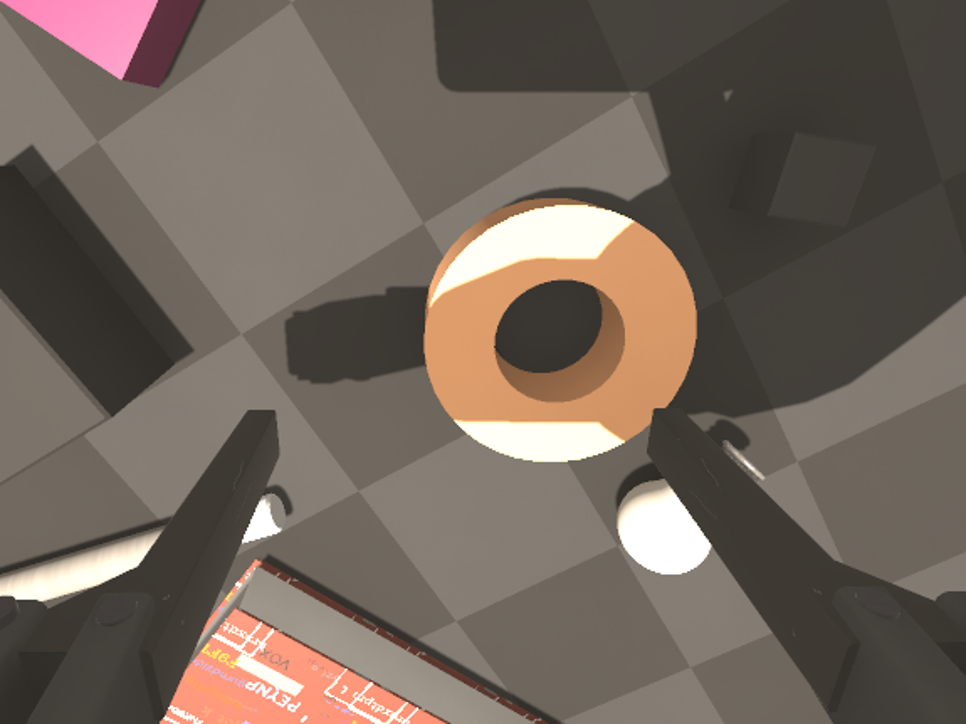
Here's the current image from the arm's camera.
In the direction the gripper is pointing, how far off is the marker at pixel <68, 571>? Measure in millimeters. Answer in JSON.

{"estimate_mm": 23}

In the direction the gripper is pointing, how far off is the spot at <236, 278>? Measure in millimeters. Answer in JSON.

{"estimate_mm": 34}

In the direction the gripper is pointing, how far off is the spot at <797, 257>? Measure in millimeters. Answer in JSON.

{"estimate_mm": 32}

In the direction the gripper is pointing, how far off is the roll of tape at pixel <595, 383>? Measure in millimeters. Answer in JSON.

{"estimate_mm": 16}

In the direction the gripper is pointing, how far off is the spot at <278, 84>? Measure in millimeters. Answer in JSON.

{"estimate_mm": 36}

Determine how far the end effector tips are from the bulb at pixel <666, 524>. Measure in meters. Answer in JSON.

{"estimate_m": 0.066}

